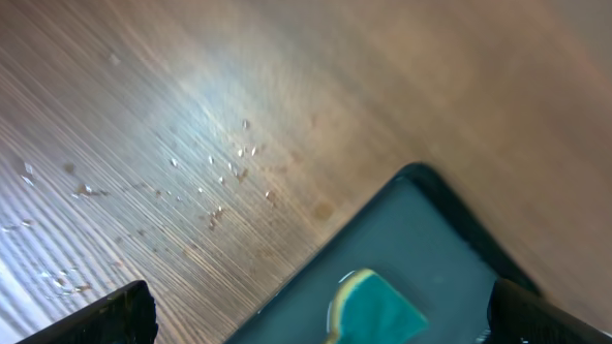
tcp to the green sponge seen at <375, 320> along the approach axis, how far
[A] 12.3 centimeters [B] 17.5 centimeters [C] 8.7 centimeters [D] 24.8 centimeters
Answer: [A] 12.3 centimeters
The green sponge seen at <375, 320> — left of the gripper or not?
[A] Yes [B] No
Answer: [B] No
